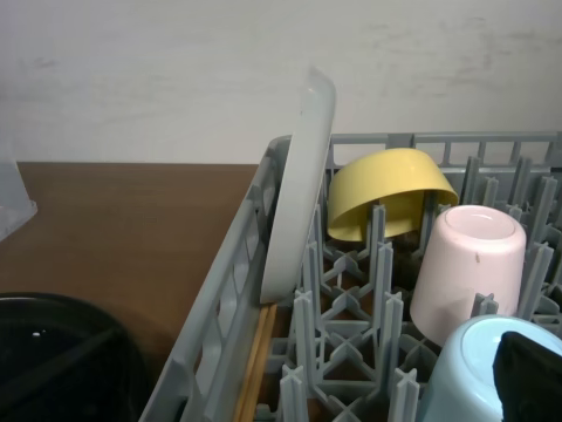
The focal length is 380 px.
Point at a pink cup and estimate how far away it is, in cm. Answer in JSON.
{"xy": [472, 264], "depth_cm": 23.9}
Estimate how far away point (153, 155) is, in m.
0.661
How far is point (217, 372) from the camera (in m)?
0.223
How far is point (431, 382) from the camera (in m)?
0.180
